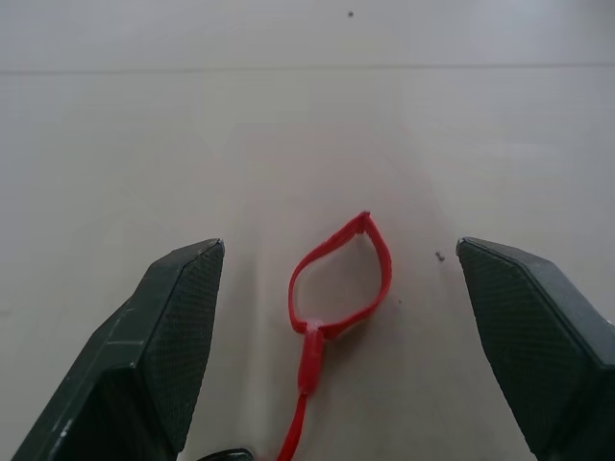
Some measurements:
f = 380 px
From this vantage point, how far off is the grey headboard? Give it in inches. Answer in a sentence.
I don't see the grey headboard anywhere in the frame.
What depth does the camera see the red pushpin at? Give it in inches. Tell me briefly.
I can't spot any red pushpin.
What's the straight distance from the spot at pixel (340, 344) over to the spot at pixel (433, 396)? Give it in inches. Tell me briefly.
Estimated: 1.1 inches.
I'd like the distance from the camera to the red keychain. Give it in inches. Tell me briefly.
Close to 4.7 inches.
